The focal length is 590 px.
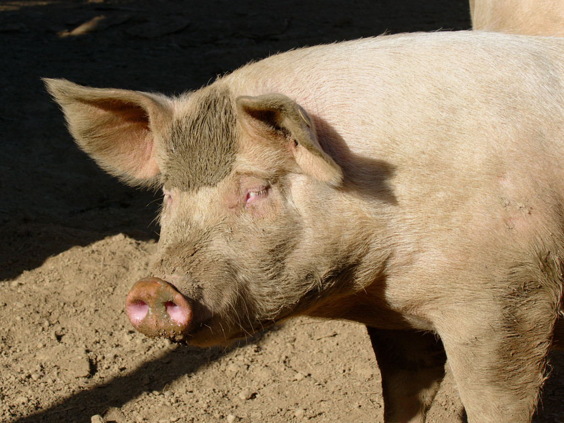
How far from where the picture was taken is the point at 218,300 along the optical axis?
2.25m

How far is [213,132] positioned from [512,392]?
164 cm

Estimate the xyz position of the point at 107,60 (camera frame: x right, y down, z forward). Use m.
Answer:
(-2.74, -2.37, 9.27)

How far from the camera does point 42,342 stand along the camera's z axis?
12.9ft

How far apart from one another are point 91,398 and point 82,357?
37cm

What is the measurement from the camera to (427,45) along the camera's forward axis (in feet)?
8.27

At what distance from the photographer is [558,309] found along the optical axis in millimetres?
2416

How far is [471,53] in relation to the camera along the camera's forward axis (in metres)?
2.47

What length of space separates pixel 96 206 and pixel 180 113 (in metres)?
3.60

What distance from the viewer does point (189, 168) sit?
7.85 feet

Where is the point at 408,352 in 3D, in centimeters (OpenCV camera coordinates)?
(69, 77, 322)

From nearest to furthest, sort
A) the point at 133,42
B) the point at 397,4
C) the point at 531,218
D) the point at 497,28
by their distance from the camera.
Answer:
the point at 531,218 → the point at 497,28 → the point at 133,42 → the point at 397,4

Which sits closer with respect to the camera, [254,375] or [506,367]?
[506,367]

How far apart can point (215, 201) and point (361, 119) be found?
0.66 metres

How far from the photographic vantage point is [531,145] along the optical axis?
2.31 m

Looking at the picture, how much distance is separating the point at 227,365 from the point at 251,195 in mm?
2059

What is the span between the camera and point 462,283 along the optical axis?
2.31 m

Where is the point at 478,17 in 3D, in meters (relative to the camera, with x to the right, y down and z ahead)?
(1.58, -1.56, 4.74)

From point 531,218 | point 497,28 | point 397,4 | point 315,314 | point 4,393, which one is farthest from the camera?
point 397,4

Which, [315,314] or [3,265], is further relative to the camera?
[3,265]

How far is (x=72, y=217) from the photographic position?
5.45 meters

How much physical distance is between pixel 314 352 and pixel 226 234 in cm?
216

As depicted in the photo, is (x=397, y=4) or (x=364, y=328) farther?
(x=397, y=4)
